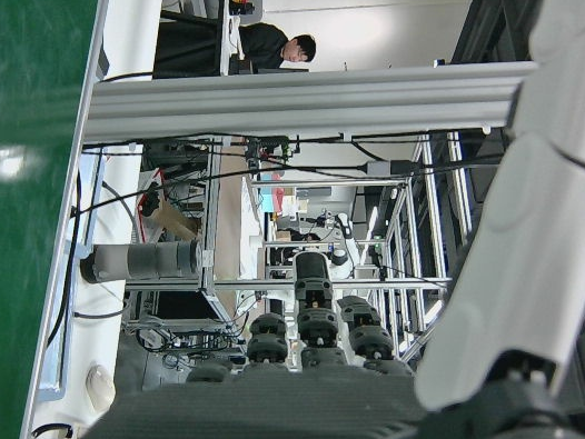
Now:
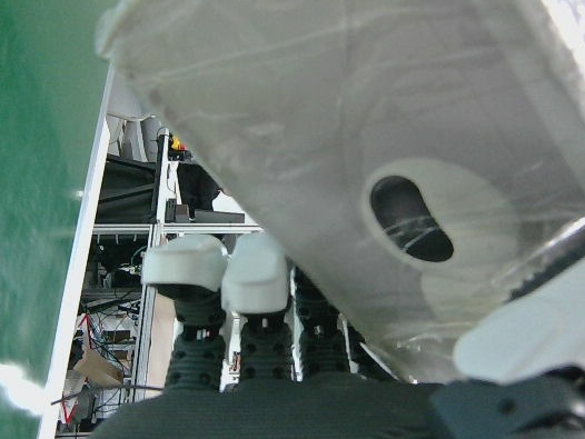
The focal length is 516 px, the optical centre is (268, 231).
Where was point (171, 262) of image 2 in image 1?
out of view
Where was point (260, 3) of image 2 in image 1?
out of view
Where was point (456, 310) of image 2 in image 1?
out of view
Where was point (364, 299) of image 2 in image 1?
out of view
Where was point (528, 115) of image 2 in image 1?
out of view
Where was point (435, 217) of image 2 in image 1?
out of view
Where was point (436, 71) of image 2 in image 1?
out of view
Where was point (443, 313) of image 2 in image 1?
out of view
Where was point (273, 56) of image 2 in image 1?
out of view
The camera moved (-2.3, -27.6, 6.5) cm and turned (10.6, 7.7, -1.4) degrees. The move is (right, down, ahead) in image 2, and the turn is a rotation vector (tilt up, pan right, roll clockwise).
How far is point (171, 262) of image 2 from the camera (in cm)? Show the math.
In image 1: out of view, so can't triangulate
Estimated depth ≈ 14.0 cm
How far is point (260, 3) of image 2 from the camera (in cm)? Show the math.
In image 1: out of view, so can't triangulate
Estimated depth ≈ 10.3 cm
